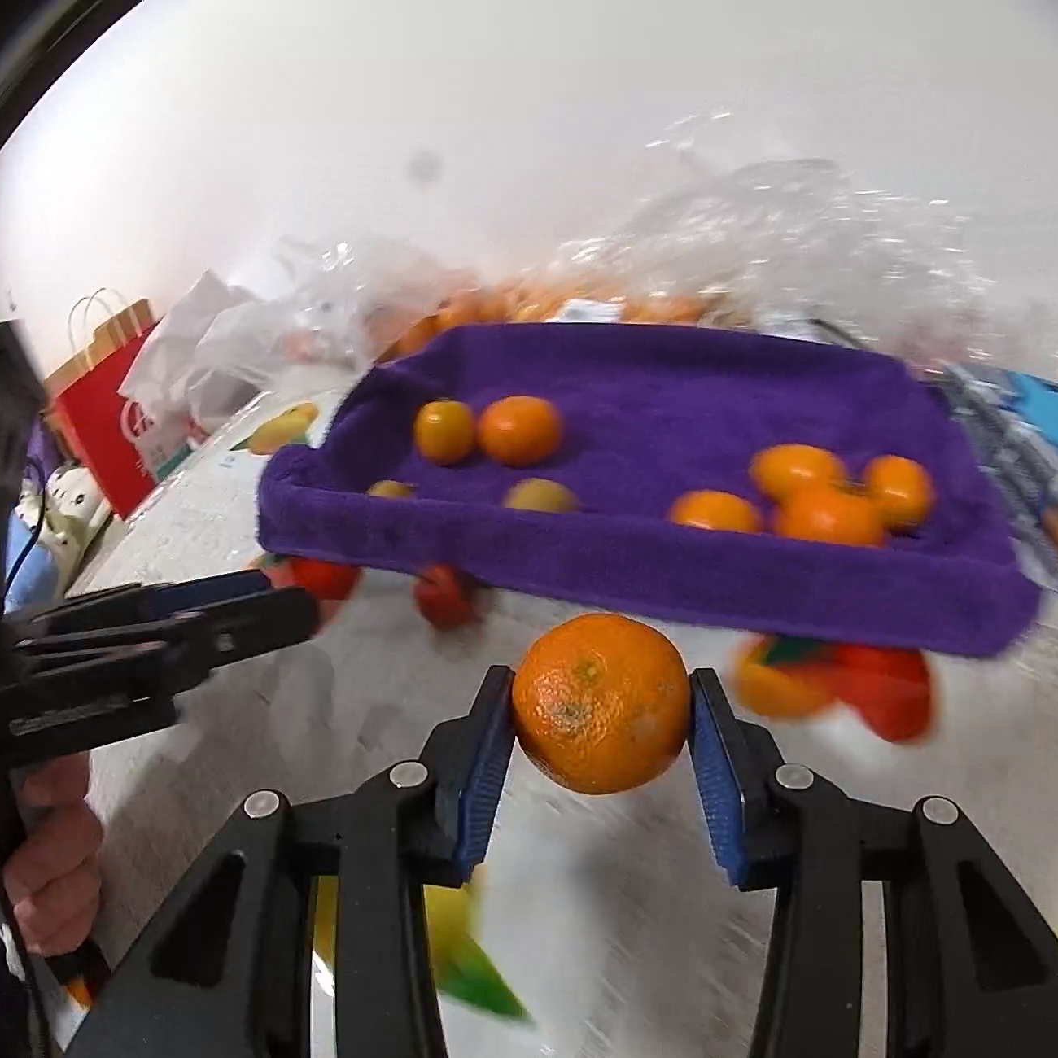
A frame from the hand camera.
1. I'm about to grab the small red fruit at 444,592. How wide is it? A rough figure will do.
approx. 2 cm
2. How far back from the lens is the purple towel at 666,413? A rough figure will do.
approx. 29 cm
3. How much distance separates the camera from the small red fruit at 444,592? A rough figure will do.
approx. 18 cm
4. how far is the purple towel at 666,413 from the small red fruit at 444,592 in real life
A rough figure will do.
approx. 18 cm
